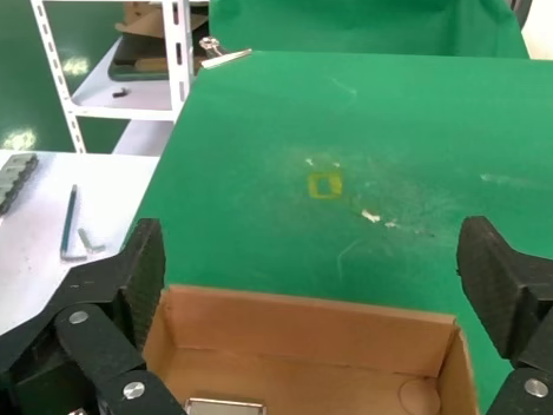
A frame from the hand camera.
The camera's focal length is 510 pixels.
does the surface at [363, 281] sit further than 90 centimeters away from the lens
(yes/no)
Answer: no
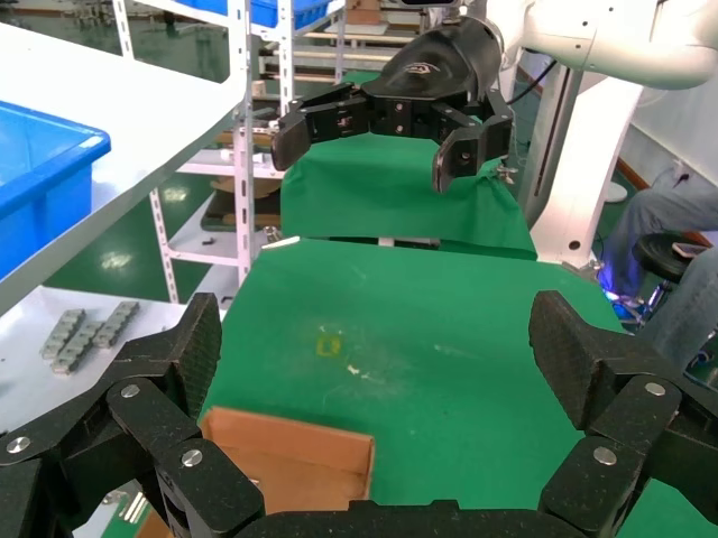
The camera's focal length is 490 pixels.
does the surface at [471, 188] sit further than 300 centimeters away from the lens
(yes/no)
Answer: no
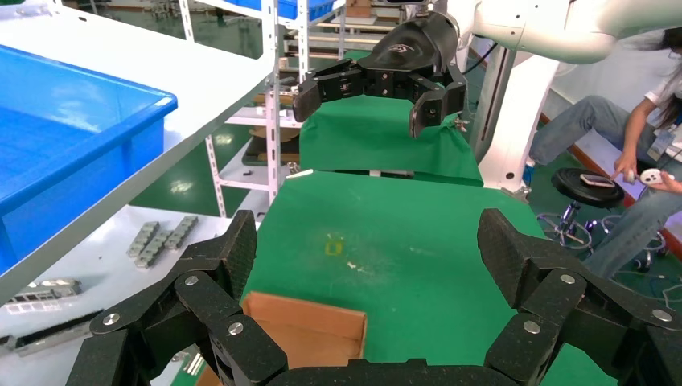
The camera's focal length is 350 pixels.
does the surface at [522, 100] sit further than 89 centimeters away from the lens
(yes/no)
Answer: yes
